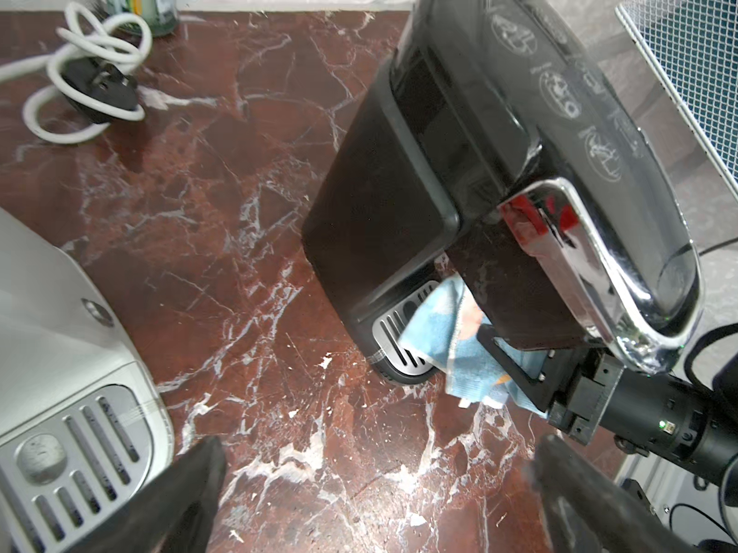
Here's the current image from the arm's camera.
(1) Estimate how far from the lens the spot at pixel (633, 193) is.
Solution: 0.129 metres.
(2) Hey, which is nearer the camera, the spot at pixel (42, 335) or the spot at pixel (590, 272)?
Solution: The spot at pixel (590, 272) is closest.
(3) Do you think the spot at pixel (297, 337) or the spot at pixel (520, 338) is closer to the camera?
Solution: The spot at pixel (520, 338) is closest.
